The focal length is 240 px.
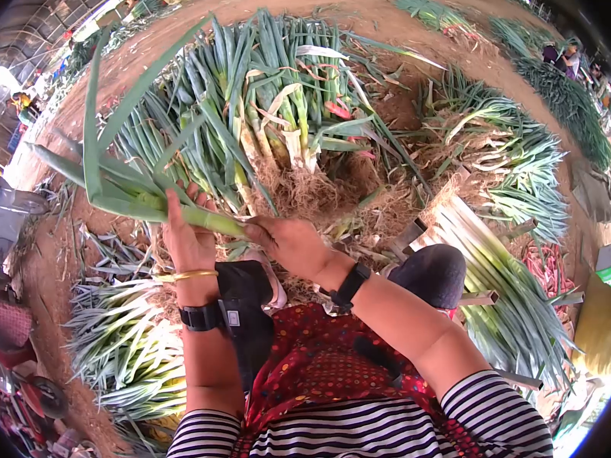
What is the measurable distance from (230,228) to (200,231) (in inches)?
2.19

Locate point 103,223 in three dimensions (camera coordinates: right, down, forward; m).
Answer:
(-1.172, -0.025, 0.989)

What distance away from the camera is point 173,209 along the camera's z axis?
277 mm

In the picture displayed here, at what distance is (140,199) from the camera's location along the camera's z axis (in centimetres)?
27.8

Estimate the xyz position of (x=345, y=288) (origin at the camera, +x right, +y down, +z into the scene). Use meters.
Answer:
(0.052, 0.076, 0.290)

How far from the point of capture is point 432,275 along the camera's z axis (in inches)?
16.55

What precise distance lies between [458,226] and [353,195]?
1.247 feet

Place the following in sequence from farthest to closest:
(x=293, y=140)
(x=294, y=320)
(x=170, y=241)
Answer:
(x=293, y=140), (x=294, y=320), (x=170, y=241)

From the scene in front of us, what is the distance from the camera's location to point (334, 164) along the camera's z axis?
2.517 ft

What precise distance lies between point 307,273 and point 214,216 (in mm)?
150

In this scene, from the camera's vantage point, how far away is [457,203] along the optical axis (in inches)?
26.12

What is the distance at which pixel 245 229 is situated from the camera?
0.32 metres

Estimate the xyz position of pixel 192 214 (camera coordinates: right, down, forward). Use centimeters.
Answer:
(-15.9, -1.9, 30.4)

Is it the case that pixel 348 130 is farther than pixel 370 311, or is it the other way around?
pixel 348 130

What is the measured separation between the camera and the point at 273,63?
0.68 m

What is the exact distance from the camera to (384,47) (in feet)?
4.05

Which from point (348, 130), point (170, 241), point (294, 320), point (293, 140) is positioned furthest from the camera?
point (348, 130)

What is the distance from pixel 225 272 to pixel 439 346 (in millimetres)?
400

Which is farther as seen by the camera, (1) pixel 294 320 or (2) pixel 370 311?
(1) pixel 294 320

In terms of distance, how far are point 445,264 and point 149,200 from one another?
0.54 metres

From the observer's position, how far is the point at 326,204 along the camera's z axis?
27.74 inches

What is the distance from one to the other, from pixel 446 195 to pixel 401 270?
0.901 feet
